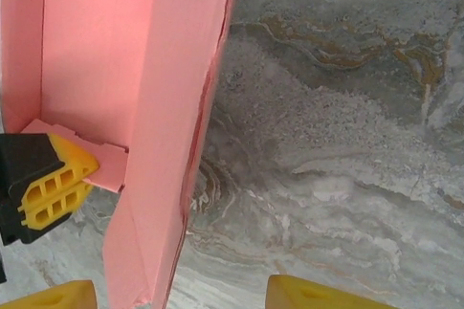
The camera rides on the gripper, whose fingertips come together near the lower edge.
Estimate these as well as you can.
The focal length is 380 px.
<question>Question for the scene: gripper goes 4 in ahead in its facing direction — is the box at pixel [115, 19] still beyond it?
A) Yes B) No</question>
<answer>A</answer>
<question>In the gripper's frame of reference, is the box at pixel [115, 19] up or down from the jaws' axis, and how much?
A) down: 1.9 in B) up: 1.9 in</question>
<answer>B</answer>
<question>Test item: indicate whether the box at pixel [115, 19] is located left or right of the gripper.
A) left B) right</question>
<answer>A</answer>
